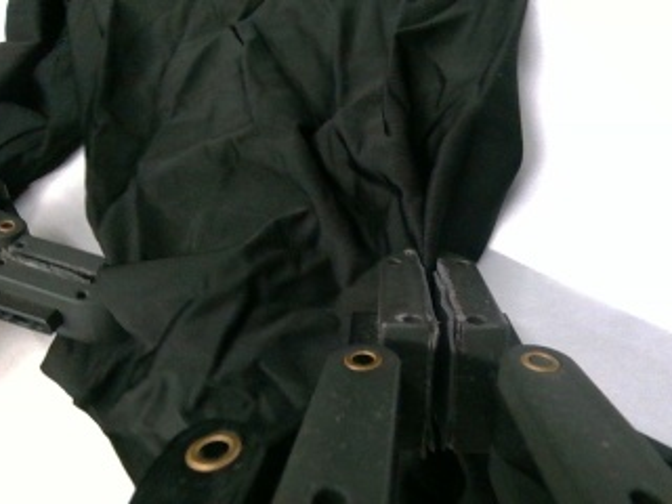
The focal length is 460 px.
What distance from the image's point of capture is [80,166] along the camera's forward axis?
0.239 meters

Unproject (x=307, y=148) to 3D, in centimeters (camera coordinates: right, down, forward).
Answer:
(-1.0, -3.9, 17.3)

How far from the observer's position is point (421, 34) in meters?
0.130

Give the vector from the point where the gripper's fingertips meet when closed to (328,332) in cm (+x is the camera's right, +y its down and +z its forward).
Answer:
(-2.1, 1.6, 1.7)

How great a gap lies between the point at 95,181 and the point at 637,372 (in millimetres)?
221

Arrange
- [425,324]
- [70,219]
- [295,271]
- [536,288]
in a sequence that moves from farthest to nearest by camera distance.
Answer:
1. [70,219]
2. [295,271]
3. [536,288]
4. [425,324]

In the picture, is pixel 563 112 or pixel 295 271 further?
pixel 295 271

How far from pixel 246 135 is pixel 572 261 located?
0.128 meters

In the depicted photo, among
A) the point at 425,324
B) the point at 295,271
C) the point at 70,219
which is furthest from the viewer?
the point at 70,219

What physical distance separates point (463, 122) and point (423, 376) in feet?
0.233

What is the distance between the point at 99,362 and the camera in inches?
7.32

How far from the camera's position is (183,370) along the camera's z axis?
16.7 centimetres

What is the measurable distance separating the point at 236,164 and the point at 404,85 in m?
0.081

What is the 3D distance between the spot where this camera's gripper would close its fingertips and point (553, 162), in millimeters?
47

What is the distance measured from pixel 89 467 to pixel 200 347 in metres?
0.063

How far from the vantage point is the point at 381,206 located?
15.3 cm

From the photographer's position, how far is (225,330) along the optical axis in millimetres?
158

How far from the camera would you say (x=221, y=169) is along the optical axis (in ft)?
0.611

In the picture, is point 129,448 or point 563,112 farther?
point 129,448

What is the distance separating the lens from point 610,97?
0.355 feet

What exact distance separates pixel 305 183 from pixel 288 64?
4.8 centimetres

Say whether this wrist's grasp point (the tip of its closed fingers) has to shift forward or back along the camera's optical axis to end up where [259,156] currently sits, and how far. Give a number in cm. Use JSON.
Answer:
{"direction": "forward", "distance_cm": 6.9}

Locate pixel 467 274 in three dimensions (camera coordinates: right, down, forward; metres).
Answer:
(0.026, 0.004, 0.089)

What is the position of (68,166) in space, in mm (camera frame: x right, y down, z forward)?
(-136, -44, 246)

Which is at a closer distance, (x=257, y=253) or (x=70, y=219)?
(x=257, y=253)

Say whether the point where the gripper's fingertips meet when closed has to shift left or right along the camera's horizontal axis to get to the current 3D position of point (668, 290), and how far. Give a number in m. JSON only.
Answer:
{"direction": "right", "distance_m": 0.050}

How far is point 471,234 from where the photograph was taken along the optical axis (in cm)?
11.3
